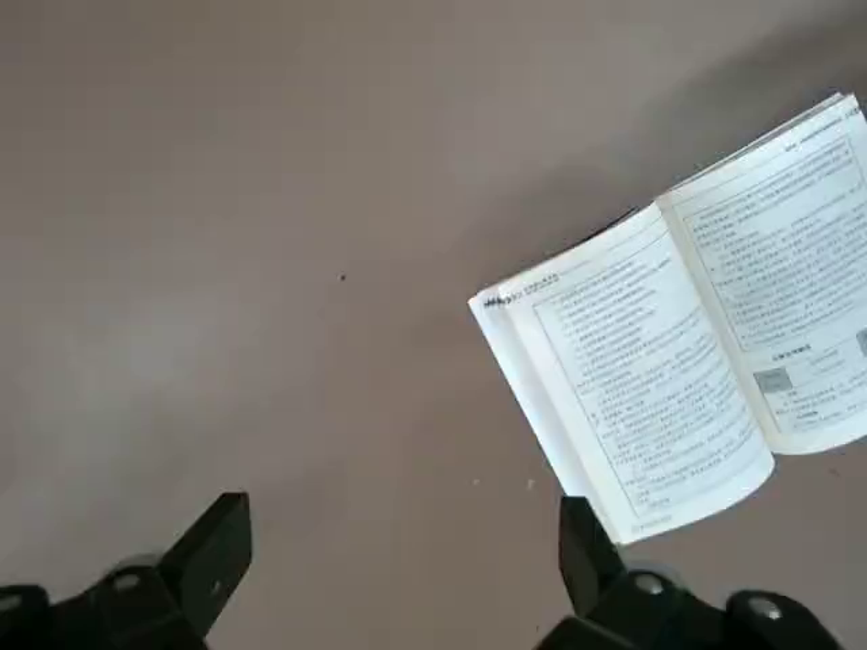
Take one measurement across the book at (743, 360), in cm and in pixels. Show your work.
Real size ≈ 24.0 cm
Endpoints: (658, 196), (793, 454)
Apparent size = sqrt((793 - 658)^2 + (454 - 196)^2) = 291 px
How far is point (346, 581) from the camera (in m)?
0.429
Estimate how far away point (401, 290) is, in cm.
40.2
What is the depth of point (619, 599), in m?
0.092
